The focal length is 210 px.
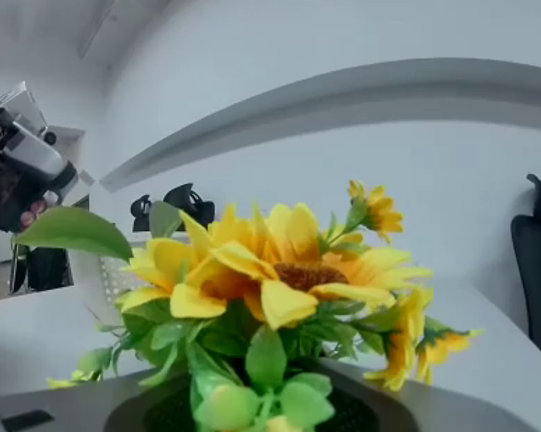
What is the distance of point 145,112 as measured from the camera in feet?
4.685

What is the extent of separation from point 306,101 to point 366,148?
0.344 metres

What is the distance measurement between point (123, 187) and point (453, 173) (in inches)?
99.31

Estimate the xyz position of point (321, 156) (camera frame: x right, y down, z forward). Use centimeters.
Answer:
(21.0, -25.1, 87.2)

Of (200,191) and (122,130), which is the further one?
(122,130)

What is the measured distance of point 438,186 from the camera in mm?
633

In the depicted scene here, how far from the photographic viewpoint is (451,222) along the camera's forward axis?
60.1 centimetres

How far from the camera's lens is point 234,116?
41.32 inches

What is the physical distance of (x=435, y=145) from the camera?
0.641 m

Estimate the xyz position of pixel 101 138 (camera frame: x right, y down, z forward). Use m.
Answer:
(-1.917, -0.967, 2.029)

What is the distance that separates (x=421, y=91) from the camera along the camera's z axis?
0.662 meters

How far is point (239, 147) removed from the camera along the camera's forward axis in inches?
43.59

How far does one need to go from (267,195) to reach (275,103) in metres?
0.426

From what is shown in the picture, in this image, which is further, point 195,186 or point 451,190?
point 195,186

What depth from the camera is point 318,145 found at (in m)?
0.880

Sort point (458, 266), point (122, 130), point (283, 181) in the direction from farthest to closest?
point (122, 130) > point (283, 181) > point (458, 266)

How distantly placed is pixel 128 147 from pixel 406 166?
6.282 ft

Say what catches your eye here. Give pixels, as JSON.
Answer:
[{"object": "blooms", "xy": [279, 264]}]
